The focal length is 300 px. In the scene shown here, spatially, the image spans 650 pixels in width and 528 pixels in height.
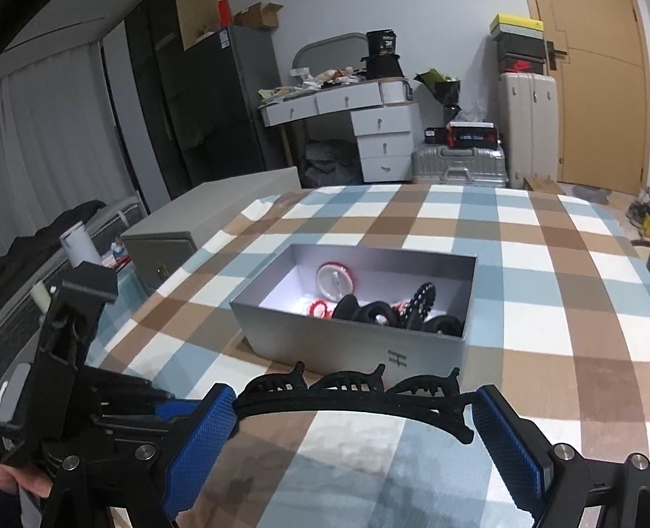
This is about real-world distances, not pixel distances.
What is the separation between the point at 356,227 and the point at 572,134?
2045 mm

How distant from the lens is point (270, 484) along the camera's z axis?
158 millimetres

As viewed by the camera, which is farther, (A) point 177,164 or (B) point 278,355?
(A) point 177,164

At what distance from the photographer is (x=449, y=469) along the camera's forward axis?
0.14m

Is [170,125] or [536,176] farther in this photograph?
[170,125]

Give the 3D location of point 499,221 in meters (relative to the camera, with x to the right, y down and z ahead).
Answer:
(0.252, -0.069, 0.391)

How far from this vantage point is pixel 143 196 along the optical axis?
2.87 meters

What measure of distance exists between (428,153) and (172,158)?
7.307 feet

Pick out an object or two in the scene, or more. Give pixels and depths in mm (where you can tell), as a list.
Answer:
- wooden door [595, 72]
- checked tablecloth [521, 274]: 279 mm
- white drawer desk [378, 122]: 1596 mm

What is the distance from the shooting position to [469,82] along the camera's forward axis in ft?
5.19

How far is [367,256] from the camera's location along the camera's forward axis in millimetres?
268

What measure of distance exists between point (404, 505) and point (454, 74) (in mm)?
2188

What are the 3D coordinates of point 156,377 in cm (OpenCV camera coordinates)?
(-18.4, 11.3, 27.3)

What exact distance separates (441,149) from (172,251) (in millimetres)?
1255

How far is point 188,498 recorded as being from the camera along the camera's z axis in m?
0.06

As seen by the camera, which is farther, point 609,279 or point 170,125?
point 170,125

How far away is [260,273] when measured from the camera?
0.27 metres

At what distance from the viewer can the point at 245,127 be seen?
1.92 meters
